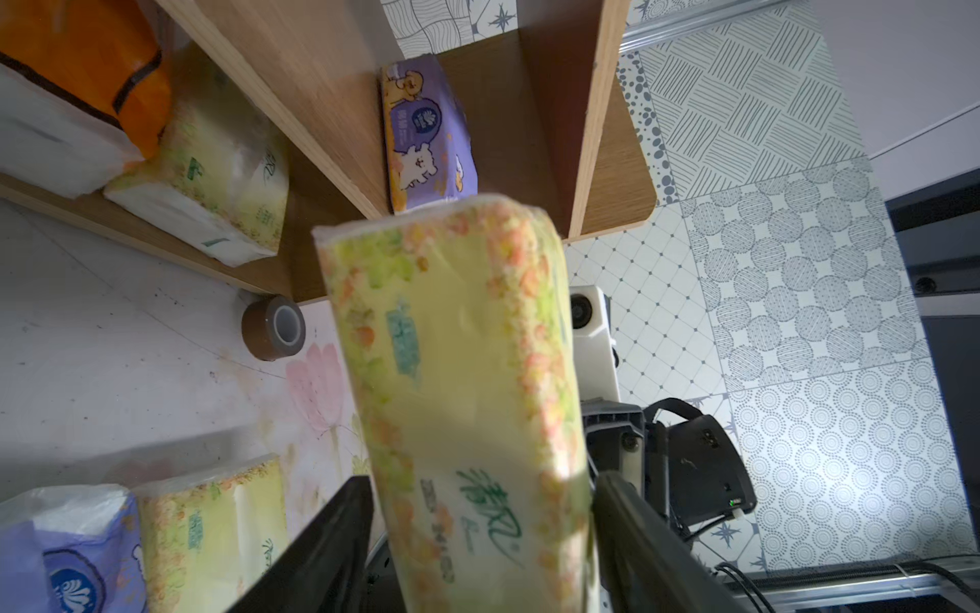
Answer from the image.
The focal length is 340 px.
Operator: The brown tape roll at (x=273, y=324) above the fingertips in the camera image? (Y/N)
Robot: Y
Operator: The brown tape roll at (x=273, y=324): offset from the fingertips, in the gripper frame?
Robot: left by 0.200 m, down by 0.080 m, forward by 0.219 m
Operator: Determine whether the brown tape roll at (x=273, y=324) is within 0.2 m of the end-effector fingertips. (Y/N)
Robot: N
